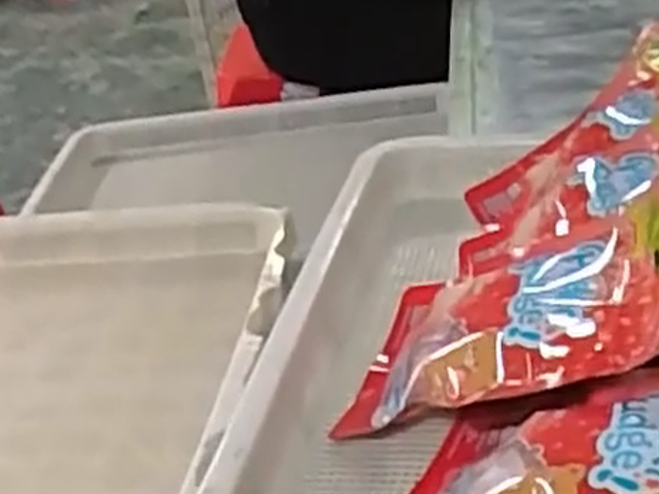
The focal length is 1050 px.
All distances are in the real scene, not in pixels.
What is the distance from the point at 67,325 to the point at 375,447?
482 millimetres

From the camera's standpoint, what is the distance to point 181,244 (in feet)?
3.520

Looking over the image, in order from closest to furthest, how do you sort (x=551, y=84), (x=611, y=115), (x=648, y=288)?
(x=648, y=288) → (x=611, y=115) → (x=551, y=84)

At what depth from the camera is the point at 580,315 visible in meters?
0.554

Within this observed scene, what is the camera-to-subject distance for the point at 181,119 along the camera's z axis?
5.491 feet

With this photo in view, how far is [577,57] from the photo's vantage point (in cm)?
114.4

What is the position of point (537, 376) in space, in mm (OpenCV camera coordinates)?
(107, 67, 529)

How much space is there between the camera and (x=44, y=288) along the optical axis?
3.514 ft

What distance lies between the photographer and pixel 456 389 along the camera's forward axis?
58.5 cm

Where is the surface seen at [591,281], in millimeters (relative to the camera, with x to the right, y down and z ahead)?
(144, 19, 567)

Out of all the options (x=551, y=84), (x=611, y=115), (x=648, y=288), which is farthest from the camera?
(x=551, y=84)

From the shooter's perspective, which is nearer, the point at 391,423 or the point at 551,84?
the point at 391,423

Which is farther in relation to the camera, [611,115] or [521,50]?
[521,50]

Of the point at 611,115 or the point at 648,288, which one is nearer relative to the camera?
the point at 648,288

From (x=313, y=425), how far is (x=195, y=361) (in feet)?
1.045

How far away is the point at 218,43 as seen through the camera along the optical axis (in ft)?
8.260

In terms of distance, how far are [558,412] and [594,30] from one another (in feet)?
2.650

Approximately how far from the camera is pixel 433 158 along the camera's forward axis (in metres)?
0.845

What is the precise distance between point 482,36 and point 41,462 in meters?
0.691

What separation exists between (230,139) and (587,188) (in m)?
1.060

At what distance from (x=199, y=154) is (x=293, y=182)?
0.516 ft

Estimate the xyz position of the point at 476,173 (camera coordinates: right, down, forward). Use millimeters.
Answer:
(119, -58, 840)

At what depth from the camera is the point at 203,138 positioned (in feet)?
5.470
